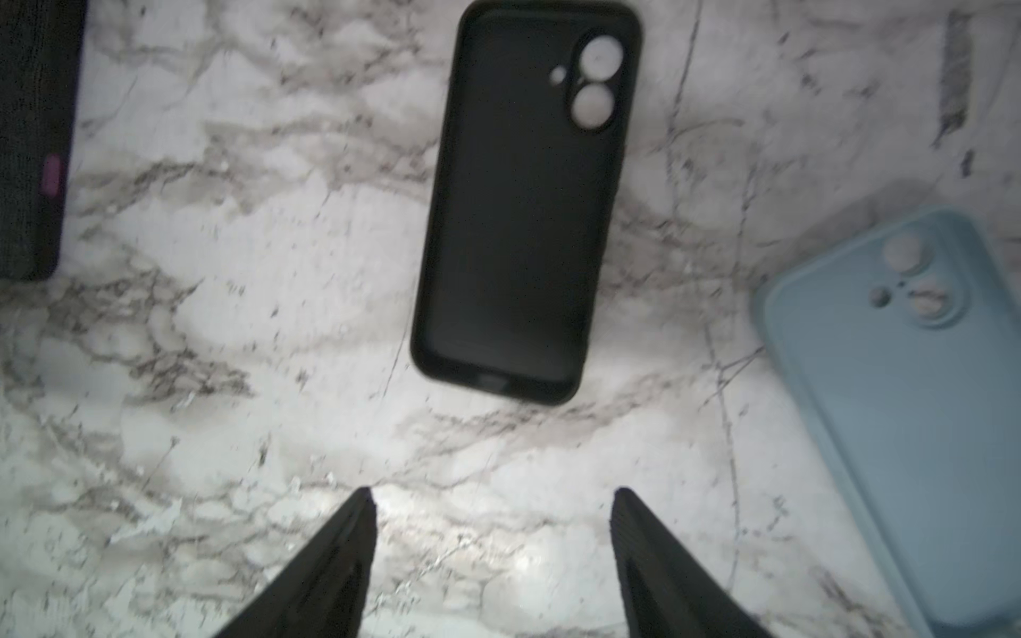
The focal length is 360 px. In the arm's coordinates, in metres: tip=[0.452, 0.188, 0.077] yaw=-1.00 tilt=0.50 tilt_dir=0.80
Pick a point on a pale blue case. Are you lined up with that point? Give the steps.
Pale blue case: pixel (905, 413)
Going straight down, the gripper lands at: (509, 432)
Gap right in the picture ≈ 0.152 m
Gap up in the picture ≈ 0.013 m
Picture right, in the arm's axes = (cos(yaw), sin(yaw)) = (cos(-1.00), sin(-1.00)) = (0.540, -0.841)
Picture up, in the arm's axes = (-sin(yaw), cos(yaw)) = (0.841, 0.540)
Move = gap right · picture right + gap up · picture up = 0.152 · (0.540, -0.841) + 0.013 · (0.841, 0.540) = (0.093, -0.121) m
New position = tip + move = (0.452, 0.188) + (0.093, -0.121) = (0.545, 0.067) m
Distance to move = √(0.093² + (-0.121)²) = 0.153 m
Lined up (within 0.02 m)? 0.153 ≥ 0.02, so no
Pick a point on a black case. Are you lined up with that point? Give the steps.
Black case: pixel (525, 221)
Going straight down, the gripper lands at: (509, 432)
Gap right in the picture ≈ 0.007 m
Gap up in the picture ≈ 0.085 m
Picture right, in the arm's axes = (cos(yaw), sin(yaw)) = (cos(-1.00), sin(-1.00)) = (0.540, -0.841)
Picture up, in the arm's axes = (-sin(yaw), cos(yaw)) = (0.841, 0.540)
Move = gap right · picture right + gap up · picture up = 0.007 · (0.540, -0.841) + 0.085 · (0.841, 0.540) = (0.075, 0.040) m
New position = tip + move = (0.452, 0.188) + (0.075, 0.040) = (0.527, 0.228) m
Distance to move = √(0.075² + 0.040²) = 0.085 m
Lined up (within 0.02 m)? 0.085 ≥ 0.02, so no
